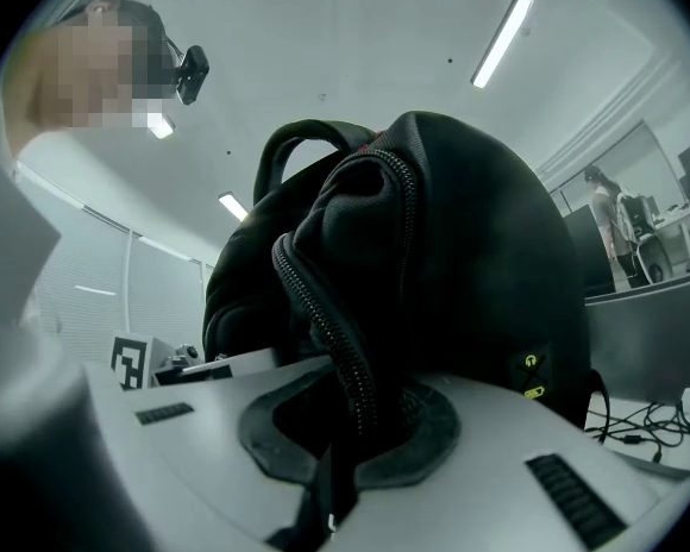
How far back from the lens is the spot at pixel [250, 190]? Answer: about 2.816 meters
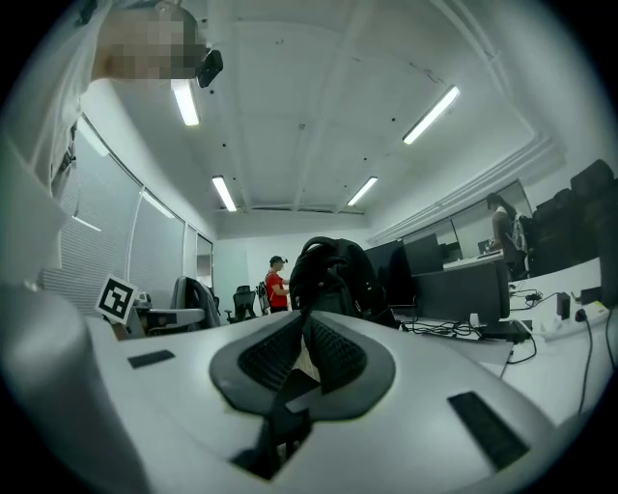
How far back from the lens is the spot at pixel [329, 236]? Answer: about 4.461 meters
